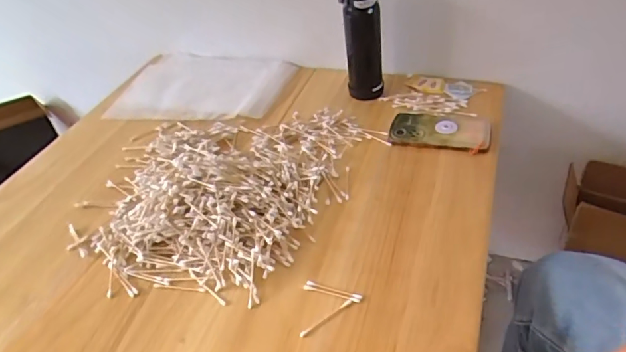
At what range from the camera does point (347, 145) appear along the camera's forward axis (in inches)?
30.12

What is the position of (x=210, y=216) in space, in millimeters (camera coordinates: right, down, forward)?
(-134, 53, 626)

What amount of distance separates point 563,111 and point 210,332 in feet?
2.358

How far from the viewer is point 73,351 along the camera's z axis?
560 mm

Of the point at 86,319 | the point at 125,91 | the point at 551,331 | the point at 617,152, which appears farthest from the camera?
the point at 125,91

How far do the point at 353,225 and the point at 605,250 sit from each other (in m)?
0.481

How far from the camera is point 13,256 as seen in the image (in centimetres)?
68.8

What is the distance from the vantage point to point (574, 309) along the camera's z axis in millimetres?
526

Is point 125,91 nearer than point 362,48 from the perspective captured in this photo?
No

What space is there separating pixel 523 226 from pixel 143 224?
2.709 feet

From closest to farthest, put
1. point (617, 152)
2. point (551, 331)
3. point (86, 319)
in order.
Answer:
1. point (551, 331)
2. point (86, 319)
3. point (617, 152)

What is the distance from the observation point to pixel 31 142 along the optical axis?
135.1cm

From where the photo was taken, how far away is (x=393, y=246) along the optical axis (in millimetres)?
601

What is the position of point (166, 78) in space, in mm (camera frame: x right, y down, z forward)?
(-305, -205, 1004)

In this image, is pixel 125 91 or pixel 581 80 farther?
pixel 125 91

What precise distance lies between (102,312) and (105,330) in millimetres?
28

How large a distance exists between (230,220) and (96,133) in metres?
0.394

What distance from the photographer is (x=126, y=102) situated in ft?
3.068

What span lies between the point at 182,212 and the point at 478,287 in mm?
395

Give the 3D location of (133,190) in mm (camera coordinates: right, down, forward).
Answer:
(-279, 23, 752)

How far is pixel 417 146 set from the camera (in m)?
0.738

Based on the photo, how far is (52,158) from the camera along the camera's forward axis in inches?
32.55

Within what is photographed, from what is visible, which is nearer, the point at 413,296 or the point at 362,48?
the point at 413,296
